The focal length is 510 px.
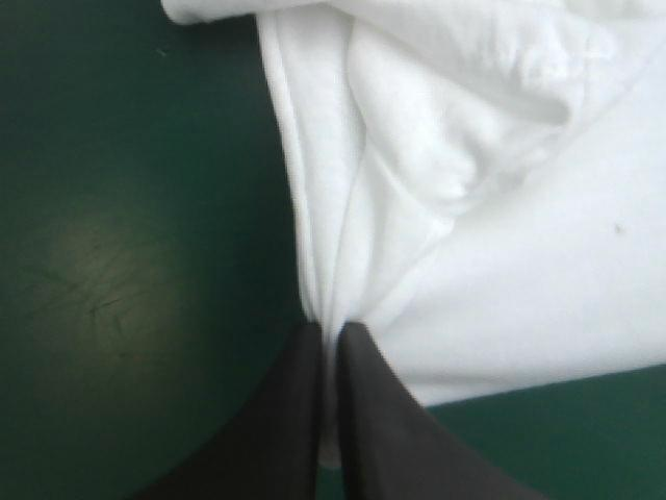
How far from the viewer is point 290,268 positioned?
0.171 m

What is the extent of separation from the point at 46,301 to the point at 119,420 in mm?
47

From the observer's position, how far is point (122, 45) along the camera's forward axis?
0.531 feet

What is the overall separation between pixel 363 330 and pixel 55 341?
0.385 feet

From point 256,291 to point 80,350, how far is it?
6.2 cm

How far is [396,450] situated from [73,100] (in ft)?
0.486

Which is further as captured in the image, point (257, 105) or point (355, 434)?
point (257, 105)

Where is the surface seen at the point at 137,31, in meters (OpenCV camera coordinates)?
(-0.059, -0.060, 0.161)

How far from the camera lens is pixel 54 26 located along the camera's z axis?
0.161m

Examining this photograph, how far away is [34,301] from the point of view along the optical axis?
0.563 feet

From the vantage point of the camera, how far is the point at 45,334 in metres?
0.174

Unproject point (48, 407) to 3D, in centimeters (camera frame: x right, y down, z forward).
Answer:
(-9.5, 6.2, 17.6)

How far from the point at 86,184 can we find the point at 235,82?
0.192 feet

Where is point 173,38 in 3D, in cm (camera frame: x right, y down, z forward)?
(-4.9, -5.8, 16.2)

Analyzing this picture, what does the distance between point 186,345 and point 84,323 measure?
0.034 m

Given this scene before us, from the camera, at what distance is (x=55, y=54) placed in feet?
0.531

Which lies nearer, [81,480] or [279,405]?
[279,405]

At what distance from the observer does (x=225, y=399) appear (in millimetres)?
176

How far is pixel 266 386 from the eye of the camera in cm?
8.8

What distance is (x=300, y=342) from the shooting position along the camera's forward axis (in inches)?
4.08
